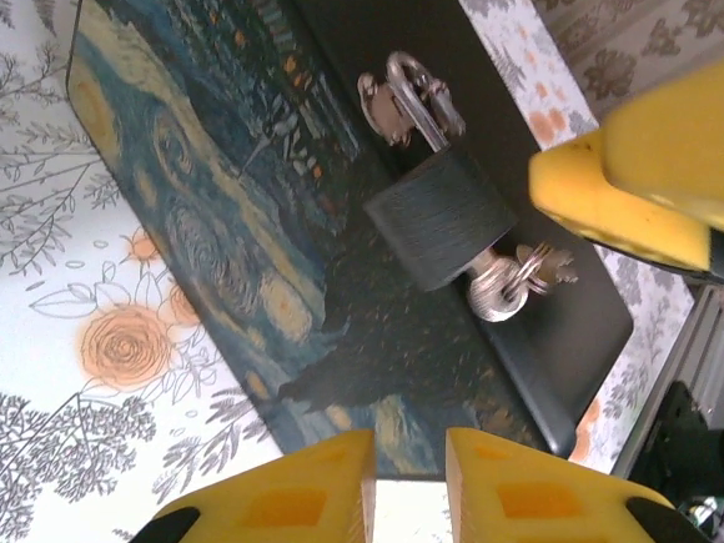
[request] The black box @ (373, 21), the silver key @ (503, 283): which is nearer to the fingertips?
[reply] The closer one is the silver key.
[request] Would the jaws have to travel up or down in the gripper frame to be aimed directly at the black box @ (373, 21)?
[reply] To aim directly at the black box @ (373, 21), the end effector must shift, in its own frame, up.
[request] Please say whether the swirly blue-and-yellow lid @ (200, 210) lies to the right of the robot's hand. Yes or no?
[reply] No
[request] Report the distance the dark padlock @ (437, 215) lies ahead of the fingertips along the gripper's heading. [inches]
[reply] 1.9 inches from the fingertips.
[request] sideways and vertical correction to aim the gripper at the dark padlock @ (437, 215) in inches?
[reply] That's 0.3 inches to the right and 1.2 inches up.
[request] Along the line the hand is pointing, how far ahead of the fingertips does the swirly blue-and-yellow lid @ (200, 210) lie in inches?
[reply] Close to 5.2 inches.
